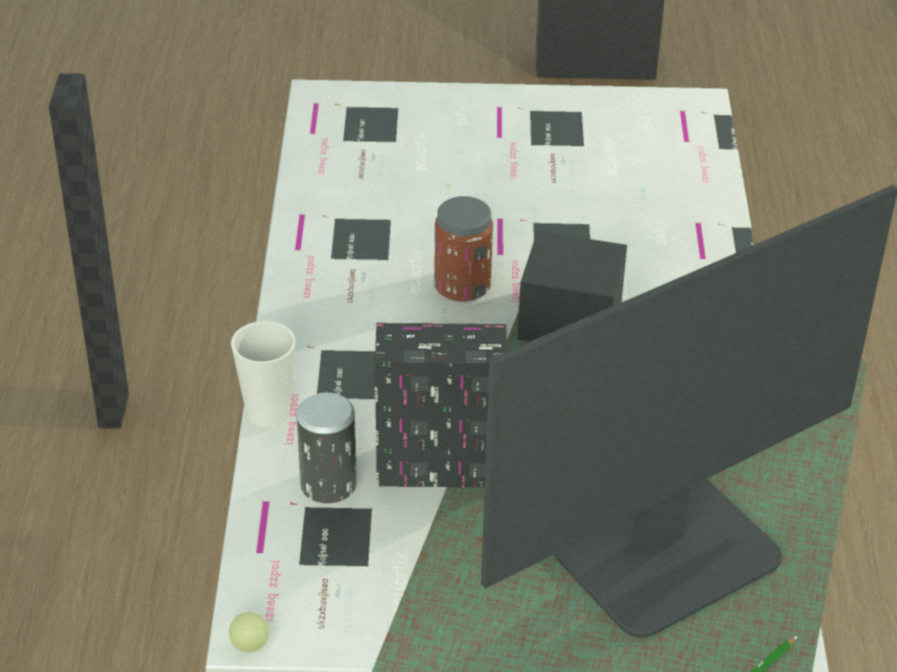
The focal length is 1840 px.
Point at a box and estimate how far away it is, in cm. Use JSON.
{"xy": [567, 282], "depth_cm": 228.4}
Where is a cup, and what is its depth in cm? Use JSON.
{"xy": [265, 371], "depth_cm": 214.6}
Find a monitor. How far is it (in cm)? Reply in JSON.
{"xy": [676, 418], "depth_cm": 191.5}
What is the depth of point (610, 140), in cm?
268.2
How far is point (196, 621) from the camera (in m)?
3.152
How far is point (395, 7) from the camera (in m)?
4.668
